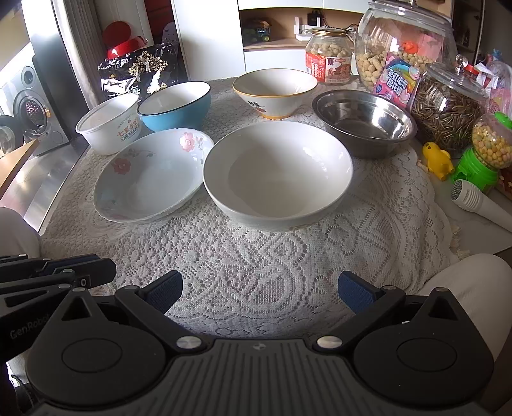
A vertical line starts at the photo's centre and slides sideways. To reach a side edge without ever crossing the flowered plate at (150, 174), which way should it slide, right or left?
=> Right.
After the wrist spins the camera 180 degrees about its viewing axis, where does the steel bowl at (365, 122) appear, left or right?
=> Left.
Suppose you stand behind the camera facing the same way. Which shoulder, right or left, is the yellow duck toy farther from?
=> Left.
